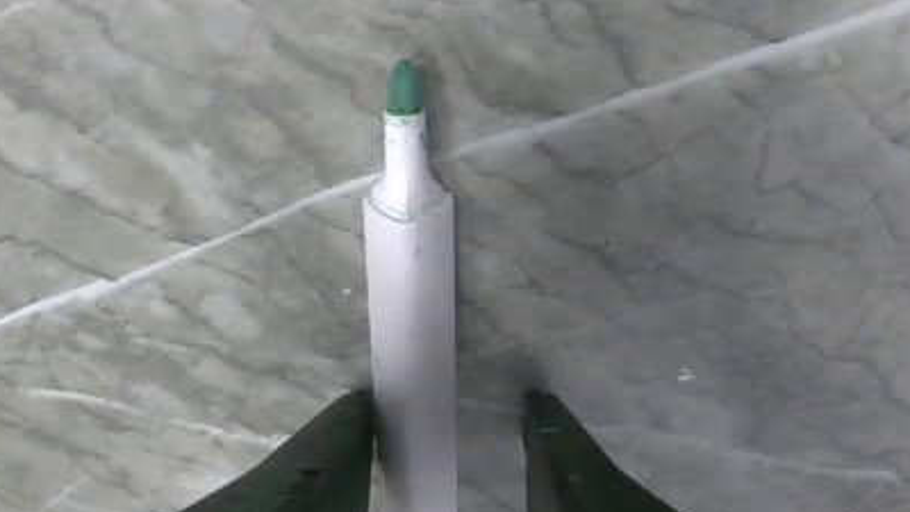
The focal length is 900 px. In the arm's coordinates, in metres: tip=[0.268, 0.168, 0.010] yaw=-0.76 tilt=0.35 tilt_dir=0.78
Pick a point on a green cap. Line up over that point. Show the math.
Green cap: pixel (406, 80)
Where the gripper would land: (444, 413)
Error right in the image ≈ -0.003 m
Error up in the image ≈ 0.057 m
Image right, in the arm's axes = (cos(yaw), sin(yaw)) = (cos(-0.76), sin(-0.76)) = (0.725, -0.689)
Image up, in the arm's axes = (-sin(yaw), cos(yaw)) = (0.689, 0.725)
Move = error right × image right + error up × image up = -0.003 × (0.725, -0.689) + 0.057 × (0.689, 0.725) = (0.037, 0.043) m
Goal = tip + move = (0.268, 0.168) + (0.037, 0.043) = (0.305, 0.211) m
Distance to move = √(0.037² + 0.043²) = 0.057 m
Lined up to begin with (within 0.02 m)? 0.057 ≥ 0.02, so no
